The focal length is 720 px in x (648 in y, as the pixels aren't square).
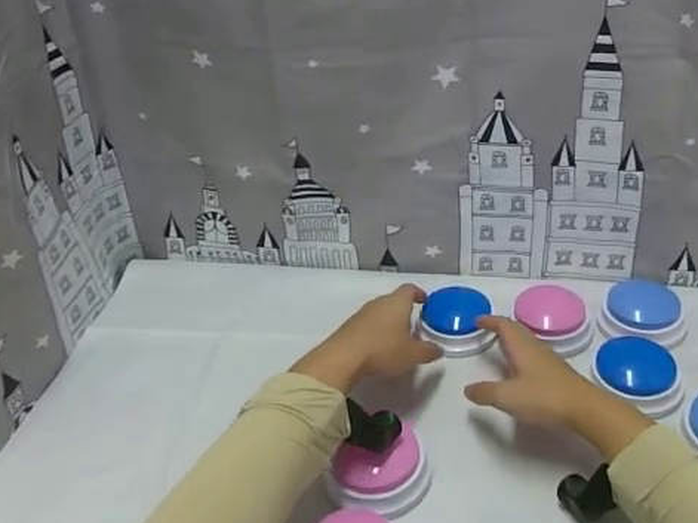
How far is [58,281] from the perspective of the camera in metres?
0.739

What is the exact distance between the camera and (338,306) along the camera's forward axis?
80.1 cm

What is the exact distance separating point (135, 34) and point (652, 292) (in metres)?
0.596

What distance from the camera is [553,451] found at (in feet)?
2.012

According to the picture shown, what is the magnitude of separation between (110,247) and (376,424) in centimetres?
44.6

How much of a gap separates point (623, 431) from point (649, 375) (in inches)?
5.93

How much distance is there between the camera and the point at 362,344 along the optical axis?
588mm

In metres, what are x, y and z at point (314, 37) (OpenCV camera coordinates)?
(-0.033, -0.233, 0.652)

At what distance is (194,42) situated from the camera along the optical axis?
0.689m

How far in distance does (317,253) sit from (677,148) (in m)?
0.410

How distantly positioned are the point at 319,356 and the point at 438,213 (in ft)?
0.880

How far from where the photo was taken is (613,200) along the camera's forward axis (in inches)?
28.29

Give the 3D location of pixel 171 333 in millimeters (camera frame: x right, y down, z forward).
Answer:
(-185, 81, 794)

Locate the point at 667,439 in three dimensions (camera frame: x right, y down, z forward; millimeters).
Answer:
(218, 135, 497)

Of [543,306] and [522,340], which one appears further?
[543,306]

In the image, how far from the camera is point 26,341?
0.703 metres

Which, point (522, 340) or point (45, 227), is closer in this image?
point (522, 340)

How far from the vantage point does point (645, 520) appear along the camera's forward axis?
499 millimetres

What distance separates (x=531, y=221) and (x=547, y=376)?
0.788ft

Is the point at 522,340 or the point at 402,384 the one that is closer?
the point at 522,340

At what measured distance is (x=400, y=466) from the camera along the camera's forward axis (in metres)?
0.600
